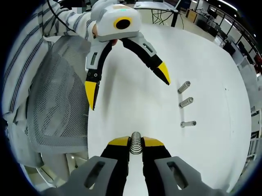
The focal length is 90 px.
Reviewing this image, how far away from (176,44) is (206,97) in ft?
0.92

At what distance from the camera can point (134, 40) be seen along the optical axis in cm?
14.4

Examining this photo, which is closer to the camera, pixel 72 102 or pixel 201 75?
pixel 72 102

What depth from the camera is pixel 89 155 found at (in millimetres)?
186

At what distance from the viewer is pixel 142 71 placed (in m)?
0.27

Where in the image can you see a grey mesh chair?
(57, 93)

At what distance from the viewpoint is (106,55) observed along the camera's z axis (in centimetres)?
14.8

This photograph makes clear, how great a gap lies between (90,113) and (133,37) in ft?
0.74

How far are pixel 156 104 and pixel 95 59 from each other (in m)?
0.18

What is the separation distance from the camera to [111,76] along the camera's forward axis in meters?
0.26

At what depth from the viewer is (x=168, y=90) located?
244mm

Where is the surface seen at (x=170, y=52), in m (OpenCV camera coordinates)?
(0.150, -0.197, 0.300)

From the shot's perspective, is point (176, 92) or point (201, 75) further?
point (201, 75)

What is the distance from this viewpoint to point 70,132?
18.2cm

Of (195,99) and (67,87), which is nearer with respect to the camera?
(67,87)

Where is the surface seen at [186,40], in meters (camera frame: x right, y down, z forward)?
(0.300, -0.343, 0.346)

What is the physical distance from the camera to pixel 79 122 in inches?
8.91

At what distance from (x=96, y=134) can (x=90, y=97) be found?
12.8 centimetres
